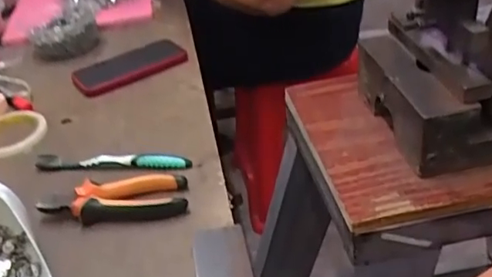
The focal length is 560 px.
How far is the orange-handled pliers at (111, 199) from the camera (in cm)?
58.3
